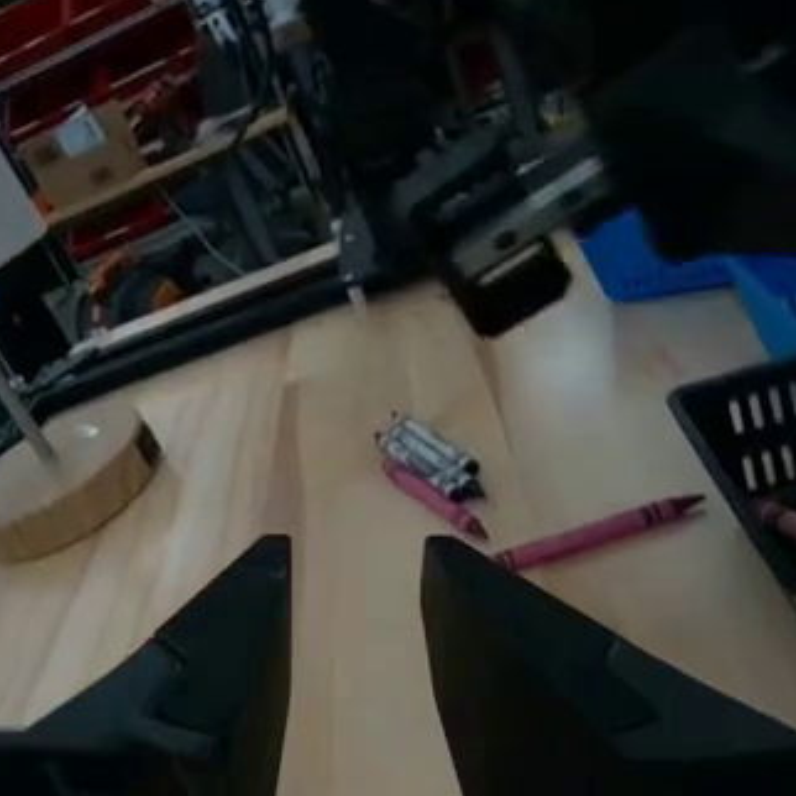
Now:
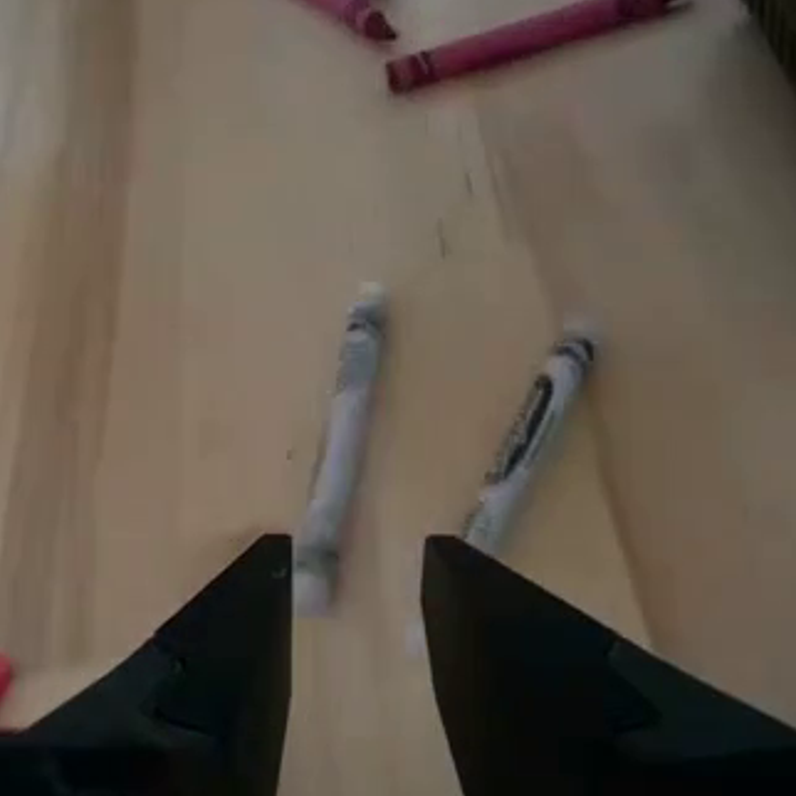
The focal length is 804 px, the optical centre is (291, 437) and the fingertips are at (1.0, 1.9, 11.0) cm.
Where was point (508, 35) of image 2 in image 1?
[568, 537]
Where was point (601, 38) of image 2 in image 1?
[635, 537]
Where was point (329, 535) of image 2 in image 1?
out of view
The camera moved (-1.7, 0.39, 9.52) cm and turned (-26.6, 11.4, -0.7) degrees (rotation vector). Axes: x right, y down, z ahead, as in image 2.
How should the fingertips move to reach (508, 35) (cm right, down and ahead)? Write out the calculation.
Same point in image 1: (568, 537)
Lens distortion: small
With the camera's turn undone = (568, 537) rotated by (26.6, -11.4, 0.7) degrees = (406, 158)
Shift in y = 158 - 35 = 123 px
Pixels from centre = 158 - 437 = -279 px
Depth = (focal length * move down - pixels from centre * move ahead) / shift = (804 * 0.39 - (-279) * 9.52) / 123 = (313.56 - (-2656.08)) / 123 = 2969.64 / 123 = 24.1 cm
Right of the camera ≈ 6.5 cm
Down from the camera ≈ -12.2 cm
Offset = (right, down, depth) - fingertips = (6.5, -12.2, 24.1) - (1.0, 1.9, 11.0) = (5.5, -14.1, 13.1) cm
Between the fingers? no
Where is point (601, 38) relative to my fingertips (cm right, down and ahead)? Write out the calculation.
Same point in image 1: (635, 537)
Lens distortion: small
With the camera's turn undone = (635, 537) rotated by (26.6, -11.4, 0.7) degrees = (469, 160)
Shift in x = 469 - 601 = -132 px
Pixels from centre = 469 - 291 = 178 px
Depth = (focal length * move right - pixels from centre * move ahead) / shift = (804 * (-1.7) - 178 * 9.52) / (-132) = (-1366.8 - 1694.56) / (-132) = -3061.36 / (-132) = 23.2 cm
Right of the camera = (x - centre x) * depth / focal length = (601 - 291) * 23.2 / 804 = 8.9 cm
Down from the camera = (y - centre y) * depth / focal length = (38 - 437) * 23.2 / 804 = -11.5 cm
Offset = (right, down, depth) - fingertips = (8.9, -11.5, 23.2) - (1.0, 1.9, 11.0) = (7.9, -13.4, 12.2) cm
Between the fingers? no
